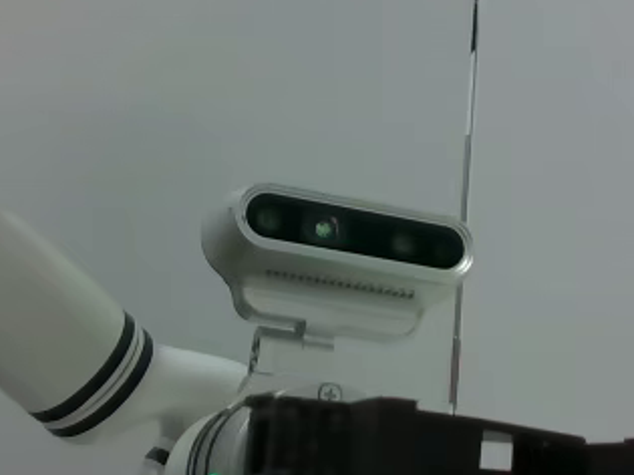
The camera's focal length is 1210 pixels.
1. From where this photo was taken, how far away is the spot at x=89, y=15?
Looking through the camera, the spot at x=89, y=15 is about 79.0 centimetres away.
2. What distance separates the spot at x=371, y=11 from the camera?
In camera coordinates, the spot at x=371, y=11 has a depth of 78.0 centimetres.
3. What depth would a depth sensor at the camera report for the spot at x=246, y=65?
The depth of the spot at x=246, y=65 is 78.7 centimetres.
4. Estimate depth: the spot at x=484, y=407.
Judging by eye, the spot at x=484, y=407 is 81.1 centimetres from the camera.
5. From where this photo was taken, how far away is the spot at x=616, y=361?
The depth at the spot at x=616, y=361 is 80.9 centimetres.
